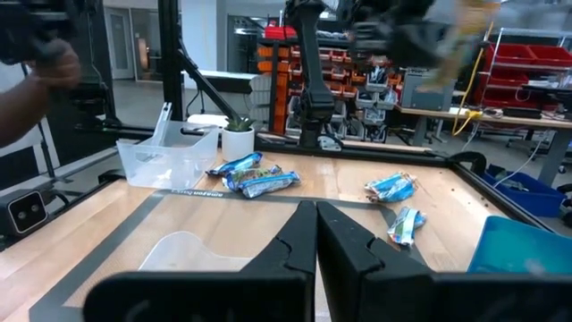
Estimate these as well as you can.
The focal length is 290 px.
In the wrist image, what vertical offset does the blue bin at [517, 247] have from the end effector's pointing axis? Reply in plain English.

Seen from the wrist camera, the blue bin at [517, 247] sits off the gripper axis vertically, at 17.4 centimeters down.

How far must you still advance to be level with the blue bin at [517, 247]? Reply in plain English.

Counting only the direction the gripper points, the blue bin at [517, 247] is ahead of the jaw tips by 20.8 centimeters.

Horizontal alignment with the blue bin at [517, 247] requires moving which way, left or right? Reply in plain English.

To line up with the blue bin at [517, 247], the gripper must shift right.

